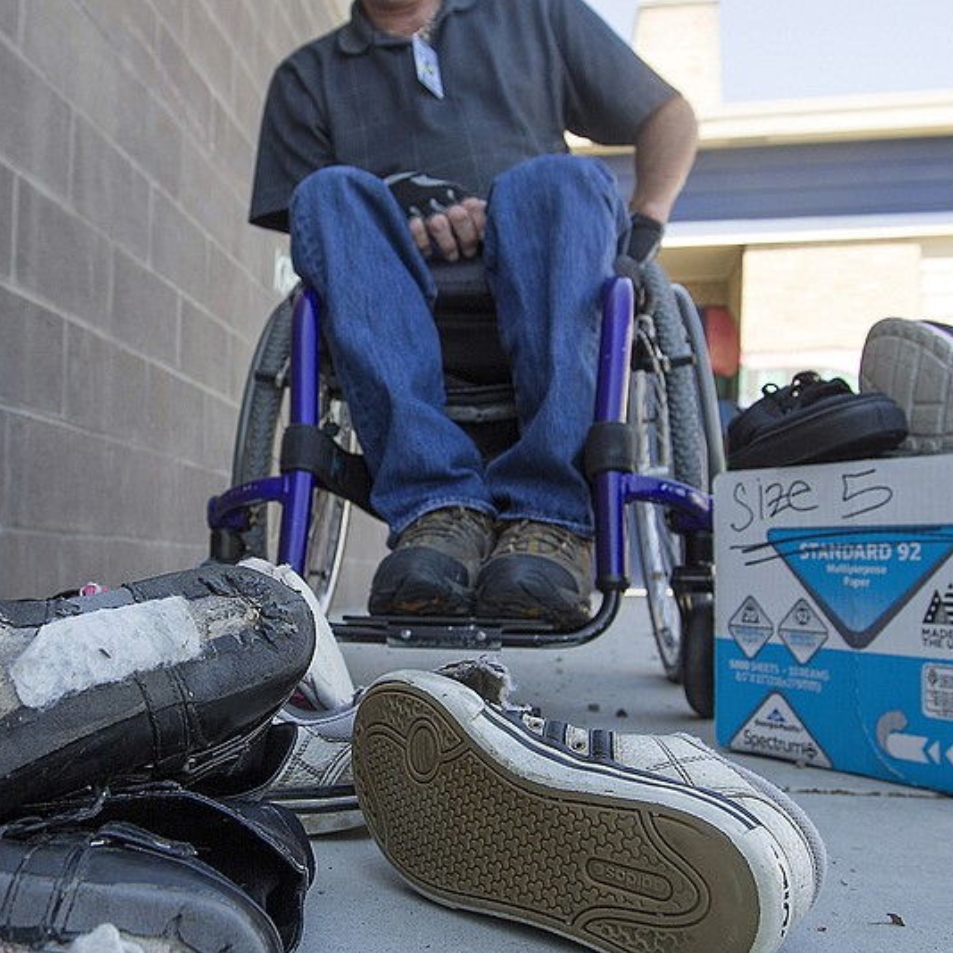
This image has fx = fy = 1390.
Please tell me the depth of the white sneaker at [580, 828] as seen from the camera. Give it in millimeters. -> About 563 mm.
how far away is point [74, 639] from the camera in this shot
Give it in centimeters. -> Close to 52.4 cm.
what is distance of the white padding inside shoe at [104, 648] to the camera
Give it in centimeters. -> The white padding inside shoe at [104, 648] sits about 52.5 cm away.
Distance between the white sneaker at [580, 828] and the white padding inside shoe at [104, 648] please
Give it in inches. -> They're about 8.0 in apart.
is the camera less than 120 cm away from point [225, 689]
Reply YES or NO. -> YES
